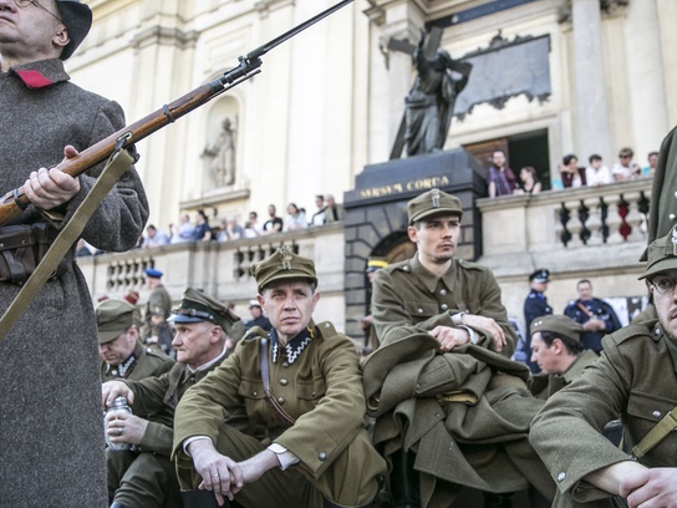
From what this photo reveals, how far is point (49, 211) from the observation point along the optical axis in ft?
5.90

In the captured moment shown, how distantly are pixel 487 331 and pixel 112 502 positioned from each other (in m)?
2.13

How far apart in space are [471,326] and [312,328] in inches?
32.8

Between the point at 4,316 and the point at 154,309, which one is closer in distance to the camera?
the point at 4,316

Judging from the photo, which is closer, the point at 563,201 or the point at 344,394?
the point at 344,394

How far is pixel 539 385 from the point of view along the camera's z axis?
161 inches

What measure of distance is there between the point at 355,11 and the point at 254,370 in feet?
51.3

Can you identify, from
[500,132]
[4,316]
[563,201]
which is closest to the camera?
[4,316]

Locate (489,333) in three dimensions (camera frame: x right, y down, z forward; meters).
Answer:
(0.80, 0.42, 3.28)

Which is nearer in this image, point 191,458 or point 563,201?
point 191,458

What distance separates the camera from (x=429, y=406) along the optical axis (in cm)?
284

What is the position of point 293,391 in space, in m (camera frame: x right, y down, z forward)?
(-0.23, 0.69, 3.13)

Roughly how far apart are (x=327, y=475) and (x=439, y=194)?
5.86 feet

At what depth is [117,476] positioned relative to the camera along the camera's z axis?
11.4ft

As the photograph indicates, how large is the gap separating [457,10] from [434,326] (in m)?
14.5

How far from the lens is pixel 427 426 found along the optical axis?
9.14 feet

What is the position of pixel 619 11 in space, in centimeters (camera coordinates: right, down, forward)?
(609, -525, 1363)

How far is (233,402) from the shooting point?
325 centimetres

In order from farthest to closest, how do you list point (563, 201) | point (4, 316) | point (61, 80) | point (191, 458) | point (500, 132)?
point (500, 132), point (563, 201), point (191, 458), point (61, 80), point (4, 316)

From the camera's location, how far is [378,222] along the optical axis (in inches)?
419

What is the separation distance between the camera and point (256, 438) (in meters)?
3.15

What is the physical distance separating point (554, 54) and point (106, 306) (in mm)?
12842

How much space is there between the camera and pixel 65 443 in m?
1.69
